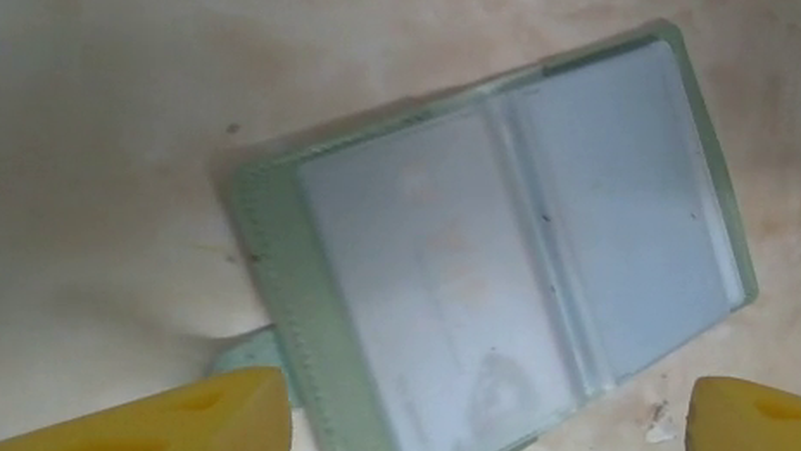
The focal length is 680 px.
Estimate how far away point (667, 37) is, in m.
0.241
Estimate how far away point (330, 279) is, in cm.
17.2
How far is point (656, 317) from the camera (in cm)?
21.8
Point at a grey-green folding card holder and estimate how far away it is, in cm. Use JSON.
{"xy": [473, 260], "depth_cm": 19.0}
